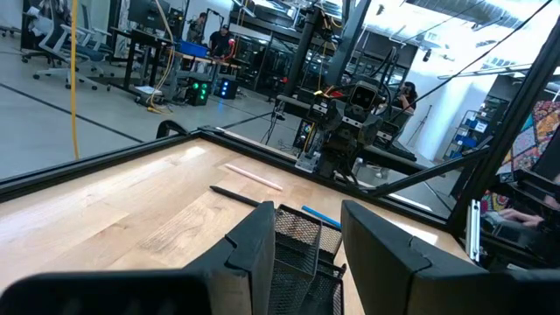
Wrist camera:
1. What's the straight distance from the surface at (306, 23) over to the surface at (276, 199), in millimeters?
952
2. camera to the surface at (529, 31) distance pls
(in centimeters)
385.7
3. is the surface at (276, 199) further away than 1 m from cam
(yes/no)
No
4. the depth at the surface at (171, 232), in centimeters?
38.6
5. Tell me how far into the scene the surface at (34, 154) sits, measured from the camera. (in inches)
78.2
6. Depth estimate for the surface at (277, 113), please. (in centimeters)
133.9
